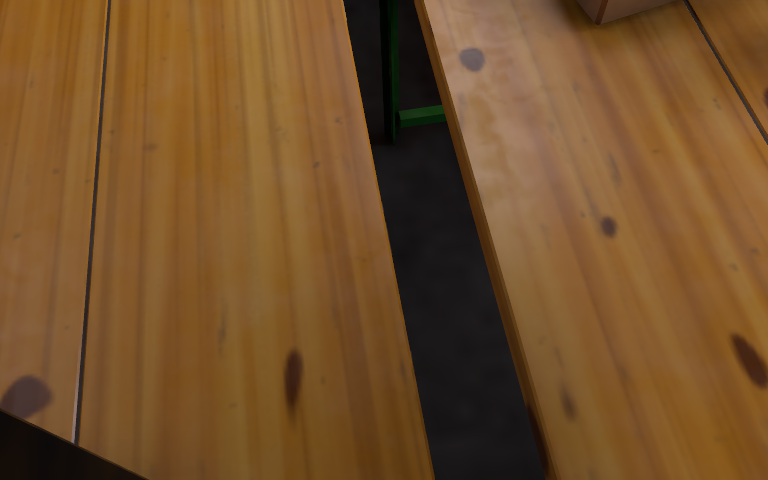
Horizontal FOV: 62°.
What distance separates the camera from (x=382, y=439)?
13.16 inches

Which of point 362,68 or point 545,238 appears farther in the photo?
point 362,68

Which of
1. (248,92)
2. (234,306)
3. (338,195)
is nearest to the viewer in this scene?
(234,306)

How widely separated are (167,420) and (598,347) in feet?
0.786

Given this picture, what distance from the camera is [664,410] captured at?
13.30 inches

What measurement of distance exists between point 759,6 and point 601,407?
0.350 m

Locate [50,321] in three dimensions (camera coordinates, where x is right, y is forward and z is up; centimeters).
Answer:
(-19.5, 37.3, -4.8)

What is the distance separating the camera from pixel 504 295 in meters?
0.376

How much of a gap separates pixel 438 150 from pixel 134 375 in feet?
3.519

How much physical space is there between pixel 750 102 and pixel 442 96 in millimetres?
213

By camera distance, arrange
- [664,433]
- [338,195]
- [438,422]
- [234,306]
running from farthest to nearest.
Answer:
[438,422] → [338,195] → [234,306] → [664,433]

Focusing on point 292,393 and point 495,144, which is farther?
point 495,144

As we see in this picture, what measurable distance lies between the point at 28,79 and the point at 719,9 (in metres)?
0.522

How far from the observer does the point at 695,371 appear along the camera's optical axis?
0.348 metres

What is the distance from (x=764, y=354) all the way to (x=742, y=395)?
0.029m

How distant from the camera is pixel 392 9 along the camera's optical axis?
1.056 metres

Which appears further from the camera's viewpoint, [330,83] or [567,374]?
[330,83]

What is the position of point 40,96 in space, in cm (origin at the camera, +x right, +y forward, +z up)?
(-24.9, 46.1, 10.4)

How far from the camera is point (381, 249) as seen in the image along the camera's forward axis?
1.282ft

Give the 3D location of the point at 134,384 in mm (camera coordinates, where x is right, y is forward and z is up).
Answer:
(-138, 353, -80)

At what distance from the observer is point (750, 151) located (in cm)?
41.9

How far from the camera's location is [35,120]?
45.0 cm

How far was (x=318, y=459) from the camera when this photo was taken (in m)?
0.330
